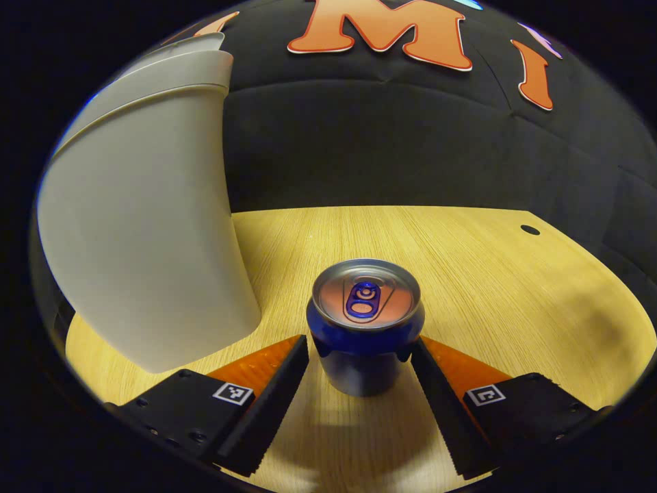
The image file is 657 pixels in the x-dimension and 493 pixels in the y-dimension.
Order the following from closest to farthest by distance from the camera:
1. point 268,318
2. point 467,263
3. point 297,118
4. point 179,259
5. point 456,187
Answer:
point 179,259
point 268,318
point 467,263
point 297,118
point 456,187

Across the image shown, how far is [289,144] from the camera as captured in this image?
0.373 metres

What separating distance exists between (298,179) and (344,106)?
0.189 m

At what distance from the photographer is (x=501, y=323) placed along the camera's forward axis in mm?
175

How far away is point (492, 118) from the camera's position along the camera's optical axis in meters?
0.294

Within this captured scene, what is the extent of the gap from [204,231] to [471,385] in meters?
0.190

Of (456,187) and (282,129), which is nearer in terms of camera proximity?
(282,129)

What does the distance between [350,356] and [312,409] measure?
99mm

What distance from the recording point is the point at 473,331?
17.7 centimetres

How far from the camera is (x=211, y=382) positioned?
6.9 cm

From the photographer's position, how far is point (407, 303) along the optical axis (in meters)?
0.096

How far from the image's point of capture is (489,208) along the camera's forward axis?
0.453 metres

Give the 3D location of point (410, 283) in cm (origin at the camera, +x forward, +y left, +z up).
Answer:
(10.6, -4.2, -2.2)

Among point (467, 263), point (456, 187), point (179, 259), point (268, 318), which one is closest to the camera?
point (179, 259)

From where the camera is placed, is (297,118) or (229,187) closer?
(297,118)

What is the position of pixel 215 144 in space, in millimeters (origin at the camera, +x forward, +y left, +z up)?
(124, 83, 80)

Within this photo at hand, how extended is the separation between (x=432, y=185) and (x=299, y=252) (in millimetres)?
325

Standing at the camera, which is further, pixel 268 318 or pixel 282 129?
pixel 282 129

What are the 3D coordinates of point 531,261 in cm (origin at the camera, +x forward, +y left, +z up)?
(25.7, -34.7, -2.7)

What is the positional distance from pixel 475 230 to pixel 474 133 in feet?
0.786

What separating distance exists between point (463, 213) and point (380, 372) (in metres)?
0.455

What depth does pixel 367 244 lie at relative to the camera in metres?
0.348

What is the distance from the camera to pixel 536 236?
1.058 ft
